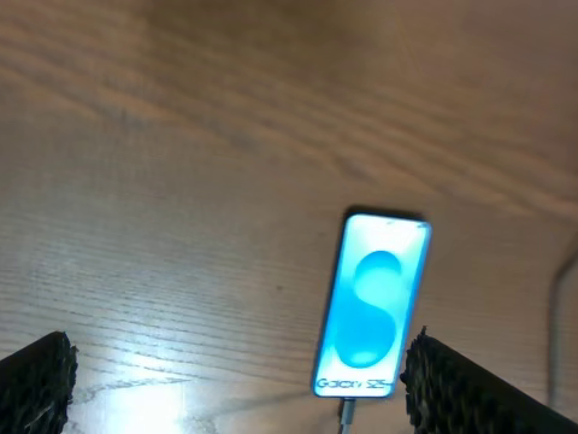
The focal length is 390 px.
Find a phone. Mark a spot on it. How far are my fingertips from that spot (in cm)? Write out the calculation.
Where the fingertips would meet: at (240, 356), depth ≈ 9.5 cm
Phone: at (387, 235), depth ≈ 30.7 cm
Ahead = object depth - fingertip depth = 30.7 - 9.5 = 21.2 cm
Right of the fingertips ≈ 11.3 cm
Down from the fingertips ≈ -1.9 cm
Straight-line distance = sqrt(ahead^2 + right^2 + down^2) = sqrt(21.2^2 + 11.3^2 + (-1.9)^2) = 24.1 cm
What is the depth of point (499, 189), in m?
0.333
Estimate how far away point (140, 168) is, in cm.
26.5
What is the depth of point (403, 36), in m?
0.290
